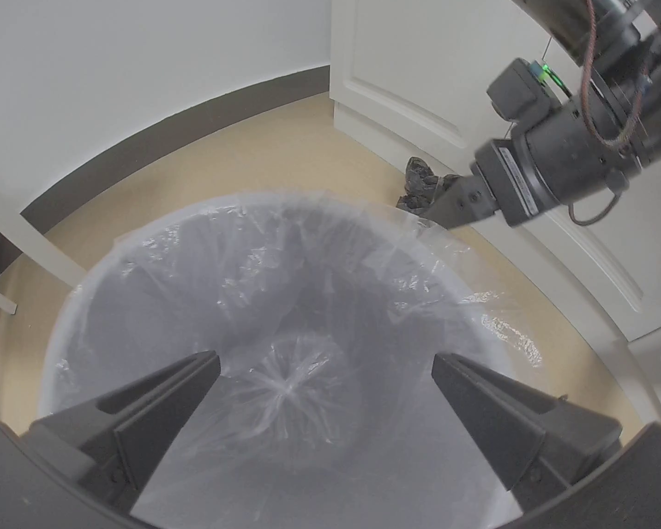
<question>Depth estimate for point x=321, y=27, please.</question>
<answer>approximately 496 mm</answer>
<question>In this picture, how far from the camera is point x=153, y=77?</question>
<answer>approximately 357 mm</answer>
<question>How far are point x=539, y=307 and point x=254, y=183 from each other?</question>
<answer>approximately 609 mm</answer>
<question>How much distance lies between point x=321, y=27 and point x=235, y=61, point to point?</question>
<answer>approximately 285 mm</answer>
<question>Which is further into the scene, point x=539, y=307 or point x=317, y=92?</question>
<answer>point x=317, y=92</answer>
<question>Depth of point x=123, y=103 from the viewer?</question>
<answer>approximately 352 mm</answer>
<question>What is the depth value of point x=235, y=61?</question>
<answer>approximately 450 mm</answer>
<question>Report the depth value at point x=254, y=183.</question>
<answer>approximately 467 mm</answer>
